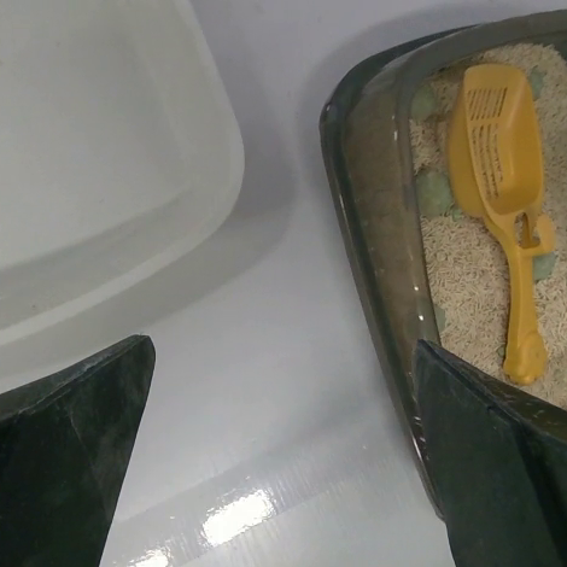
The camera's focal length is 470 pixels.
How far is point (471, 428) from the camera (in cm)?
10.2
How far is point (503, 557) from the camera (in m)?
0.087
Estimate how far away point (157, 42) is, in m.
0.327
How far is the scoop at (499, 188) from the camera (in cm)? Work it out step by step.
Actual span ≈ 23.8 cm
Opposite edges: (480, 66), (530, 383)
Span in pixels = √((530 − 480)² + (383 − 66)²) = 321 px
Depth = focal length × actual span / span in pixels = 470 × 23.8 / 321 = 34.8 cm
